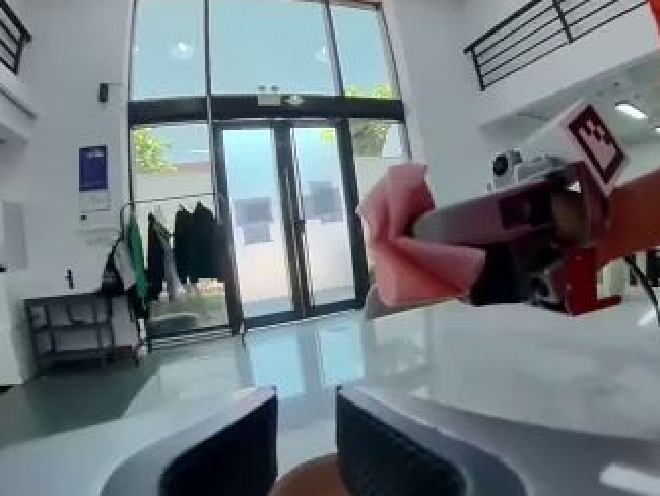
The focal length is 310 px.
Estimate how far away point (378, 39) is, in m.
4.293
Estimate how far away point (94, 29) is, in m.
2.716
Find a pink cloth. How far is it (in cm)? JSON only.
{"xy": [415, 273], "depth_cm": 21.7}
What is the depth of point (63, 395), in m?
1.882
